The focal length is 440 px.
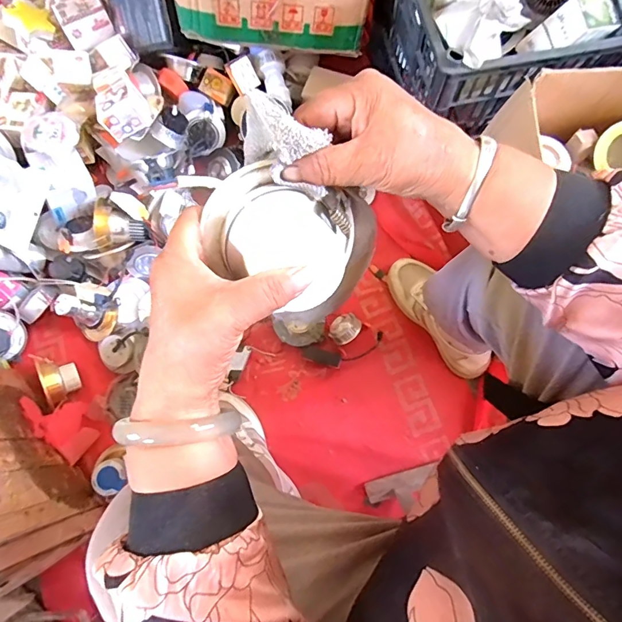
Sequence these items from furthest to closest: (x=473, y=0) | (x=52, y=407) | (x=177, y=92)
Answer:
(x=177, y=92), (x=52, y=407), (x=473, y=0)

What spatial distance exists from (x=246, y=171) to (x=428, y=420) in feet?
2.034

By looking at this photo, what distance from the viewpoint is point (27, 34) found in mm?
806

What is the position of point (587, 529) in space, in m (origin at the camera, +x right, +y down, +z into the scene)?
(0.129, 0.102, 0.206)

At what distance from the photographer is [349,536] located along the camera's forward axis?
14.91 inches

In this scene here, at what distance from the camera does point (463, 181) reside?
270 mm

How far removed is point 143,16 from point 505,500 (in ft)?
3.097

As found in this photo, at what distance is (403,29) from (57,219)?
2.323 feet

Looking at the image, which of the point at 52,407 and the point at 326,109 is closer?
the point at 326,109

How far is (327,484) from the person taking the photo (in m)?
0.755

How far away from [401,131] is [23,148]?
2.565ft

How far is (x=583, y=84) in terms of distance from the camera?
664mm

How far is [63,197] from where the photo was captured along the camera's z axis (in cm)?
77.4

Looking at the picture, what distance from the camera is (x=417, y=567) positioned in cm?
25.6

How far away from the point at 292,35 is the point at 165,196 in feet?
1.179

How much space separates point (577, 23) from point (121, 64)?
2.435 ft

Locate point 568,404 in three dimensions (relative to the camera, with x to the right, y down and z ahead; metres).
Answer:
(0.171, 0.062, 0.292)

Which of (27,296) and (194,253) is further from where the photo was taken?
(27,296)

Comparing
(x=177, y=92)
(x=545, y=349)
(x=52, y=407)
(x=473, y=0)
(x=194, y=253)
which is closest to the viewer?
(x=194, y=253)

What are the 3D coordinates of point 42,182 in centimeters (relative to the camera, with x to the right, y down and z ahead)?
(-46.1, -22.0, 75.5)

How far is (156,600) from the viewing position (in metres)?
0.228

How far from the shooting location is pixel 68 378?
76.7 centimetres
